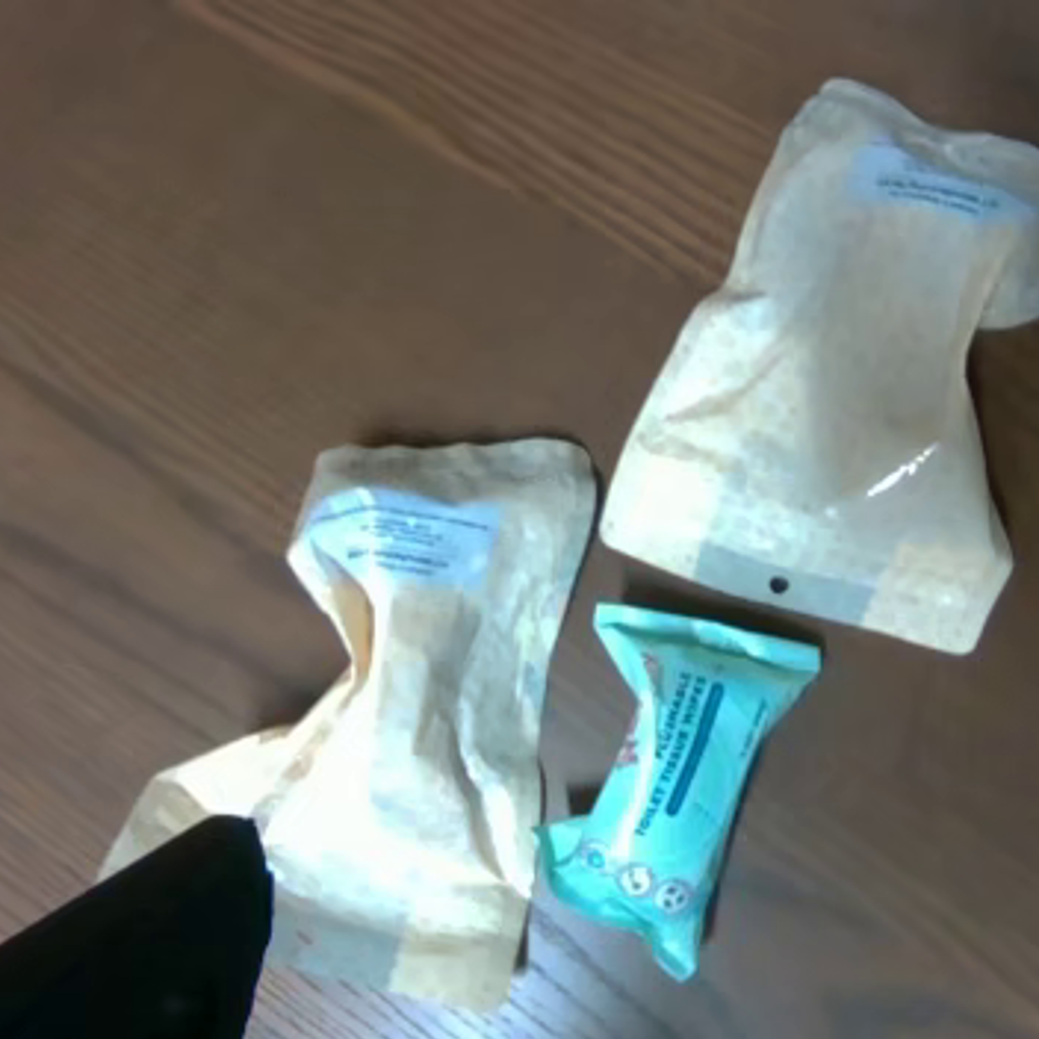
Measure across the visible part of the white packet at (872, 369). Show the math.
Physical span ≈ 20.2 cm
Edges: (779, 603), (967, 134)
Span in pixels = √((967 - 779)² + (603 - 134)²) = 505 px
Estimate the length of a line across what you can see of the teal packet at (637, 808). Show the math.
Physical span ≈ 11.7 cm
Edges: (594, 915), (714, 623)
Span in pixels = √((714 - 594)² + (915 - 623)²) = 316 px
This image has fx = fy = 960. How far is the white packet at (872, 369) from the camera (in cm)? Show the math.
Depth = focal length × physical span / span in pixels = 960 × 20.2 / 505 = 38.4 cm
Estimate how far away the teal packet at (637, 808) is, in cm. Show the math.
Depth = focal length × physical span / span in pixels = 960 × 11.7 / 316 = 35.5 cm
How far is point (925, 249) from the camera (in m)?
0.350
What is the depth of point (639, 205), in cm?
41.9
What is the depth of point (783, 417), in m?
0.368
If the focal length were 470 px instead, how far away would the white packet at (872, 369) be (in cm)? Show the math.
Depth = focal length × physical span / span in pixels = 470 × 20.2 / 505 = 18.8 cm
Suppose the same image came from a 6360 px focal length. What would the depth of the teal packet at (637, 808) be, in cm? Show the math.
Depth = focal length × physical span / span in pixels = 6360 × 11.7 / 316 = 235.5 cm
